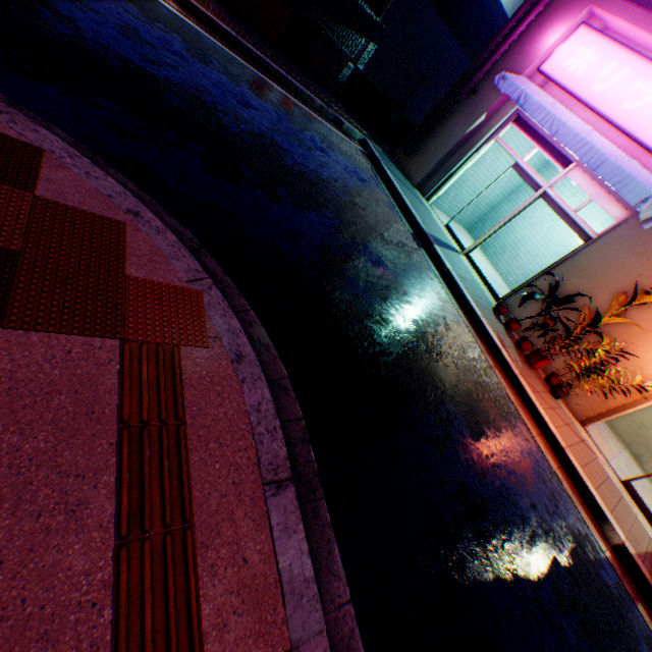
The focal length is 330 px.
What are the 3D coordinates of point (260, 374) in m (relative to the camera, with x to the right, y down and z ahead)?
(-0.47, 0.35, 2.34)

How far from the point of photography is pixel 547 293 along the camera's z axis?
7039mm

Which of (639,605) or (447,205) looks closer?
(639,605)

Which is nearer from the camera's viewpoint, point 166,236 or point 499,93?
point 166,236

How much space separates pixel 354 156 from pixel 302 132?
225 cm

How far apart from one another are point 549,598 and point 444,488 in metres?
1.58

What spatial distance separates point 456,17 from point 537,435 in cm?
3986

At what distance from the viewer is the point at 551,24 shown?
820 cm

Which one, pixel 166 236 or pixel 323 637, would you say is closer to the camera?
pixel 323 637

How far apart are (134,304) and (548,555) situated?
497 centimetres

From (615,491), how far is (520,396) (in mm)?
2394

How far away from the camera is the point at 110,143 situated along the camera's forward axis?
305cm

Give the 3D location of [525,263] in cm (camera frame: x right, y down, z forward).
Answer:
(671, -211, 1098)

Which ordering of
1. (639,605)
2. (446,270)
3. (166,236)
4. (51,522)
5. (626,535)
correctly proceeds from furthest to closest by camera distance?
(446,270) → (626,535) → (639,605) → (166,236) → (51,522)

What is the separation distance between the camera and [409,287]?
582cm

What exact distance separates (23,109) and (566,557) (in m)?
7.18

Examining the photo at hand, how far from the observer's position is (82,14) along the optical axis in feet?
13.3

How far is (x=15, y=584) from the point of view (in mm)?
1140

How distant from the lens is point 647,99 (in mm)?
6684

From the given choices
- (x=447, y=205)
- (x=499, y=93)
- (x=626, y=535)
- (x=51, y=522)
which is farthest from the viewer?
(x=447, y=205)

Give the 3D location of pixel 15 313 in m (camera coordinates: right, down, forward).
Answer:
(-1.52, -0.06, 1.60)

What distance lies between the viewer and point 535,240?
10.9 metres

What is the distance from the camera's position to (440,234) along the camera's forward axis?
9141 mm
